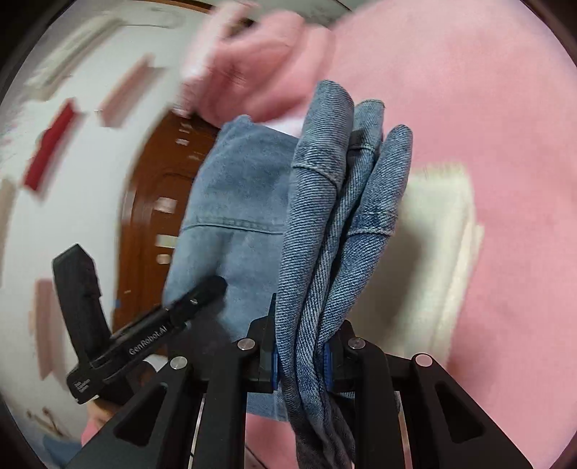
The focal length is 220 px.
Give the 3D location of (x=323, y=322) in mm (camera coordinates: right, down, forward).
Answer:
(12, 29, 81)

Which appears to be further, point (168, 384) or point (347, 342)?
point (347, 342)

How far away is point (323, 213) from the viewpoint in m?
0.07

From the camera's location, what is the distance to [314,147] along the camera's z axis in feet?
0.23

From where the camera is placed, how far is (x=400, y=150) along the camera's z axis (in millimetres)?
71

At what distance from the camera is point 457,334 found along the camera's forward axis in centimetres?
16.0

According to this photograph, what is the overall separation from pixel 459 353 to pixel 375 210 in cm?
19.2

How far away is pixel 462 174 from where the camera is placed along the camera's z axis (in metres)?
0.17

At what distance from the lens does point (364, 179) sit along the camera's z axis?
3.16 inches

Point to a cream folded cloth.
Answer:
(443, 252)

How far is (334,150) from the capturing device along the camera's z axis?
72 millimetres

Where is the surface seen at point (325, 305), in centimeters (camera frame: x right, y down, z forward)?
(1.3, 2.2, 8.2)

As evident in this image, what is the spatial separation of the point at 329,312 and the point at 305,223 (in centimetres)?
3.5

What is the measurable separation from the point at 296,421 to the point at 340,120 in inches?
4.99

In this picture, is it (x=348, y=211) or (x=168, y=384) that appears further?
(x=348, y=211)

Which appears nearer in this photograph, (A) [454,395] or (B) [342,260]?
(A) [454,395]

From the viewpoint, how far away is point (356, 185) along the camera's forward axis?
0.08 meters

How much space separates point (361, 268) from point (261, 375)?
0.170 feet
